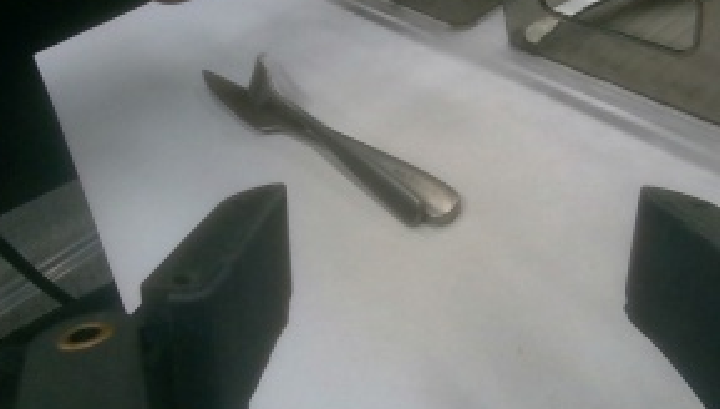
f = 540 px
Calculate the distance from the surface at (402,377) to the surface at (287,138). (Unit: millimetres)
around 163 millimetres

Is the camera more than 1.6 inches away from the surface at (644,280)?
yes

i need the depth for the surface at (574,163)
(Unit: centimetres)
around 23.1 centimetres

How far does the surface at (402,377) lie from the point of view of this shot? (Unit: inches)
around 7.5 inches

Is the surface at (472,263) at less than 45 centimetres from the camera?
yes

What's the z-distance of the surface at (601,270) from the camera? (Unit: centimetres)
around 19.3 centimetres

